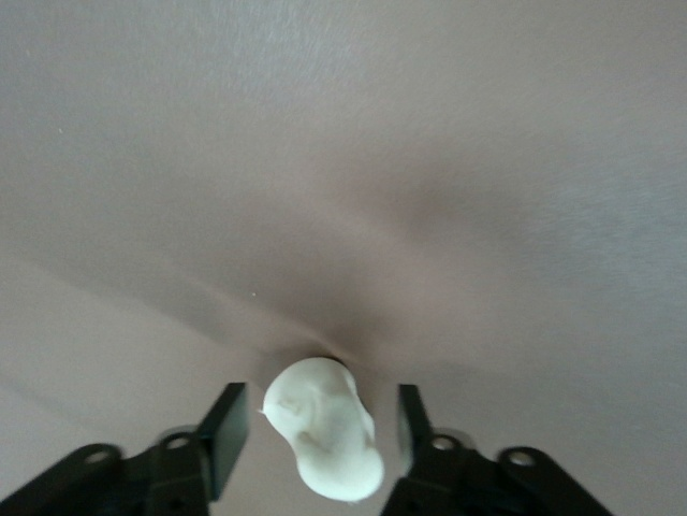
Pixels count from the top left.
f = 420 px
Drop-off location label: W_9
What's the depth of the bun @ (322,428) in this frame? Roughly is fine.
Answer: Approx. 7 inches
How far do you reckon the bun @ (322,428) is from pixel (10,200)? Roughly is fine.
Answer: Approx. 7 inches
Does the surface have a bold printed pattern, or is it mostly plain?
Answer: The surface is mostly plain, with soft shadows and a faint fine texture.
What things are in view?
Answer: A white lump, two black gripper fingers and a plain greyish surface.
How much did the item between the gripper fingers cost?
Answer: I can't tell its price from the photo.
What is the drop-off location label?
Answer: The drop-off location label is W_9.
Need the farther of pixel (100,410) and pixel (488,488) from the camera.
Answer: Pixel (100,410)
